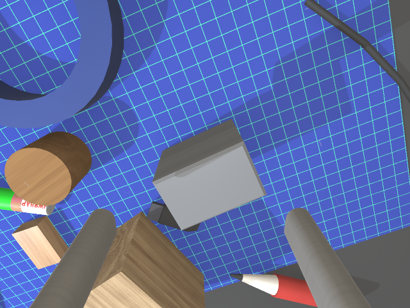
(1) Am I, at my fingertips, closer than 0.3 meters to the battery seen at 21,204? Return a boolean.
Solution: true
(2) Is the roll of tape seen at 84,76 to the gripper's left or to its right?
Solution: left
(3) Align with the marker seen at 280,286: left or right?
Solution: right
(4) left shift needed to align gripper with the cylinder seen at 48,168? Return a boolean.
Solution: true
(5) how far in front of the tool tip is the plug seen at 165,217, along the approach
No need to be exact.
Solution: 6 centimeters
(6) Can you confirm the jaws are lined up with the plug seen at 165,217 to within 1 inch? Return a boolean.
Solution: false
